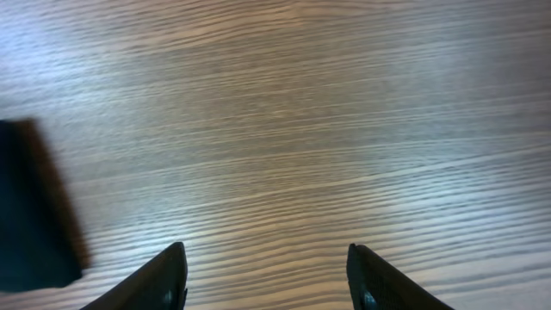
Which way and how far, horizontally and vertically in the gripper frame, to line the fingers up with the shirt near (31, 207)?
left by 7.6 in, down by 2.3 in
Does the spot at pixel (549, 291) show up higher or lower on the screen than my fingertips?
lower
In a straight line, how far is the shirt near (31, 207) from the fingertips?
9.0 in
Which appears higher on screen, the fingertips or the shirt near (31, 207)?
the shirt near (31, 207)
